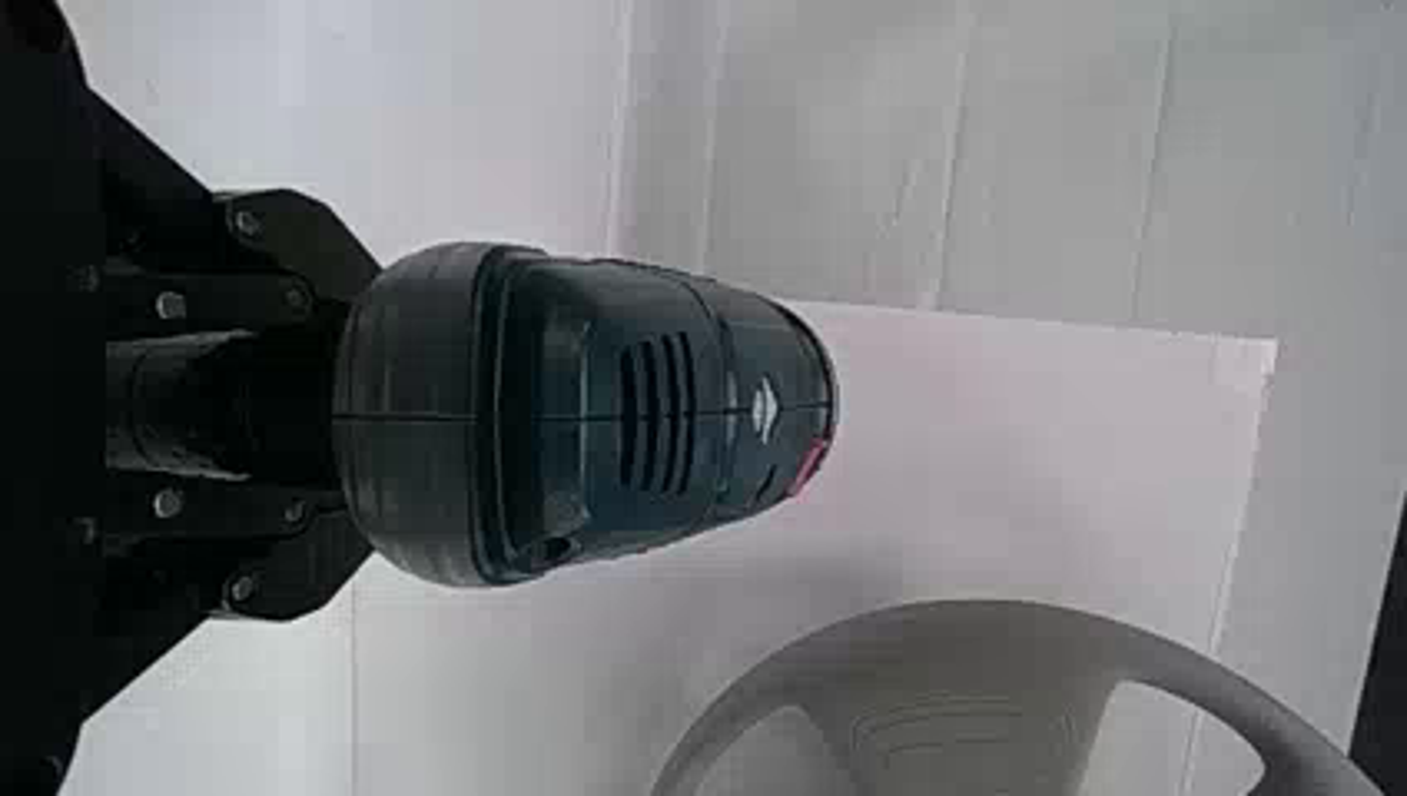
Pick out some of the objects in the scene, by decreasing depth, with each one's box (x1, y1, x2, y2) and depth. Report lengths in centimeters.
white paper sheet: [355, 305, 1274, 796]; 31.0 cm
gray plastic wheel: [654, 604, 1380, 796]; 23.7 cm

